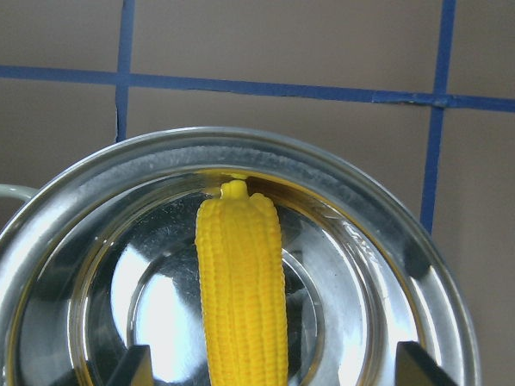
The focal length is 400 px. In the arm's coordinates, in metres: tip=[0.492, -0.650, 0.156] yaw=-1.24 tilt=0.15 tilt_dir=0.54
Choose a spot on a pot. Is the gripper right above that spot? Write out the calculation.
Pot: at (89, 276)
Going straight down, the gripper lands at: (267, 319)
Error right in the image ≈ -0.110 m
Error up in the image ≈ 0.022 m
Image right, in the arm's axes = (cos(yaw), sin(yaw)) = (cos(-1.24), sin(-1.24)) = (0.325, -0.946)
Image up, in the arm's axes = (-sin(yaw), cos(yaw)) = (0.946, 0.325)
Move = error right * image right + error up * image up = -0.110 * (0.325, -0.946) + 0.022 * (0.946, 0.325) = (-0.015, 0.111) m
New position = tip + move = (0.492, -0.650) + (-0.015, 0.111) = (0.477, -0.539) m
Distance to move = sqrt((-0.015)^2 + 0.111^2) = 0.112 m
Lined up (within 0.02 m)? 0.112 >= 0.02, so no
